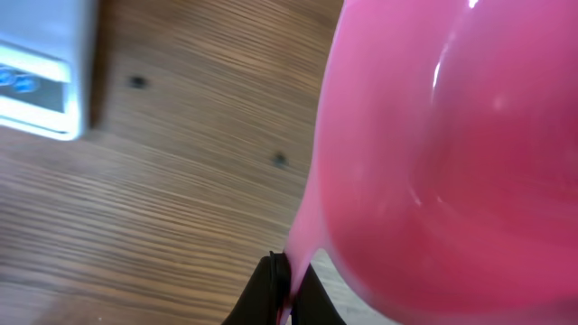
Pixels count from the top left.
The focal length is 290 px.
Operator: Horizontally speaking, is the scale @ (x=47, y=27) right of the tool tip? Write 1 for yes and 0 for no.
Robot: 0
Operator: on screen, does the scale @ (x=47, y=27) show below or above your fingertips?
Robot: above
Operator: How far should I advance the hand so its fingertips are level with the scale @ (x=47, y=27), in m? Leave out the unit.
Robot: 0.129
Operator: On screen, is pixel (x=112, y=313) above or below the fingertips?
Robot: below
